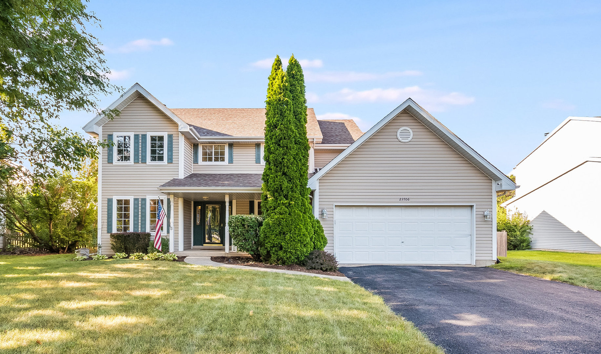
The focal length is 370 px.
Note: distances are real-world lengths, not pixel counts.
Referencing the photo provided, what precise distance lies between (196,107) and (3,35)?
11.4 meters

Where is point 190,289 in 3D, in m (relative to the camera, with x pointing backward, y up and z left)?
(-7.14, -2.20, 2.15)

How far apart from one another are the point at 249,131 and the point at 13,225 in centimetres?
1118

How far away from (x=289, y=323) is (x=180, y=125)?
36.4ft

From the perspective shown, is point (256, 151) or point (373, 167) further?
point (256, 151)

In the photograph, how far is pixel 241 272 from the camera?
9344mm

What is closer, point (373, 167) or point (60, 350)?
point (60, 350)

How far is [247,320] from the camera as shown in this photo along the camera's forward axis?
5102 millimetres

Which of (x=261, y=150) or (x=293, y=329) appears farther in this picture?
(x=261, y=150)

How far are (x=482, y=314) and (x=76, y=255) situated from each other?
46.3 feet

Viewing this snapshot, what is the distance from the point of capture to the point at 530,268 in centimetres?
1137

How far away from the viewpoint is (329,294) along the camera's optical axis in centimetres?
698

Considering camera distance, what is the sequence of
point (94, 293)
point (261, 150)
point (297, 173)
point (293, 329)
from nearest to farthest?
1. point (293, 329)
2. point (94, 293)
3. point (297, 173)
4. point (261, 150)

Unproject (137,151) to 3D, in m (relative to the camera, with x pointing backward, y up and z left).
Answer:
(-14.66, 1.01, 6.49)

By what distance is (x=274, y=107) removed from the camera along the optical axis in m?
11.4

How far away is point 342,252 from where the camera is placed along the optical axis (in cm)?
1252

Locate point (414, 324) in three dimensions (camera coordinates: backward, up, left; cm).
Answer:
(-524, -211, -163)

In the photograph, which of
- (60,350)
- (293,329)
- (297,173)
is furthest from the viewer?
(297,173)

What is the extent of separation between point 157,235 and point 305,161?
5677mm

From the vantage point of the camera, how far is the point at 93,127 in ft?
47.4

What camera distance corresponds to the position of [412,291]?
25.7 ft

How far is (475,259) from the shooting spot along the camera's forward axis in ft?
41.1

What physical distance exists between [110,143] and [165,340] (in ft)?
35.1
